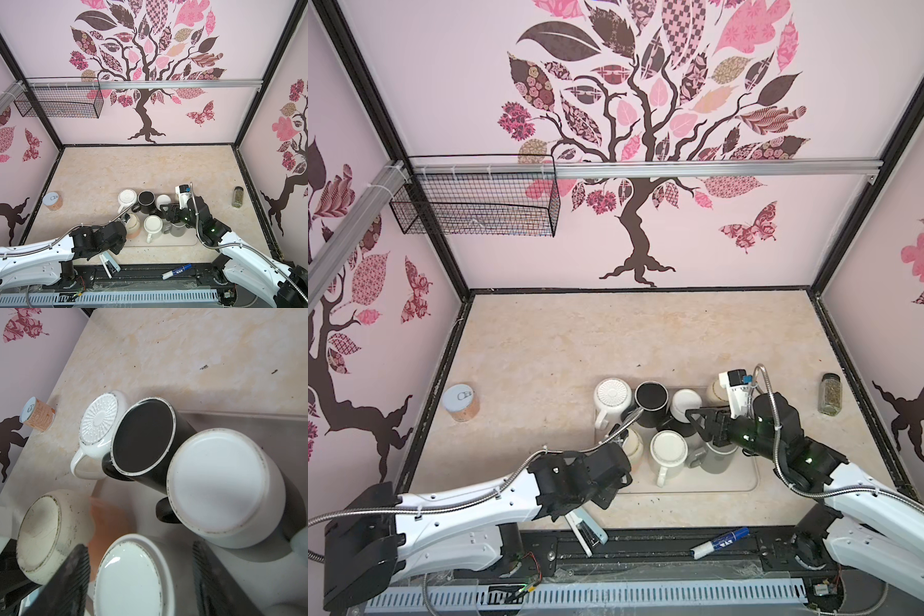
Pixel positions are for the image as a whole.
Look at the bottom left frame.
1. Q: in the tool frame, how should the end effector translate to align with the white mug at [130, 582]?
left: 5 millimeters; down: 85 millimeters
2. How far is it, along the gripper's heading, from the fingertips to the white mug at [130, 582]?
36 millimeters
